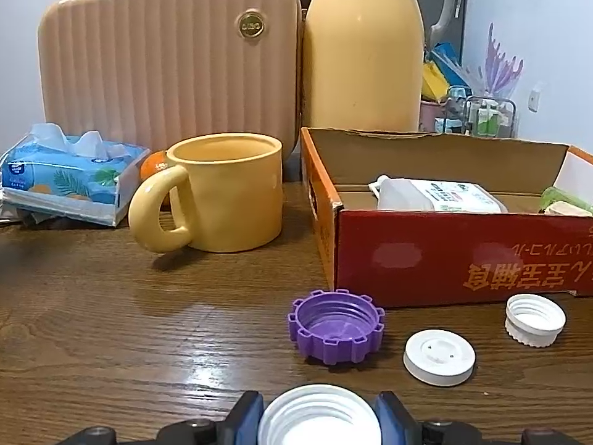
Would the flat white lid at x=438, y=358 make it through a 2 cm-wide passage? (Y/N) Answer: N.
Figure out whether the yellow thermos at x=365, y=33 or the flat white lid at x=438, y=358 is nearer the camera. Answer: The flat white lid.
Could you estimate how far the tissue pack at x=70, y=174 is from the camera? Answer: 37.6 cm.
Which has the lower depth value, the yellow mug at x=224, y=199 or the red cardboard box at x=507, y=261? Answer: The red cardboard box.
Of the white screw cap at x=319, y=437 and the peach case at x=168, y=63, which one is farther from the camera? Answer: The peach case.
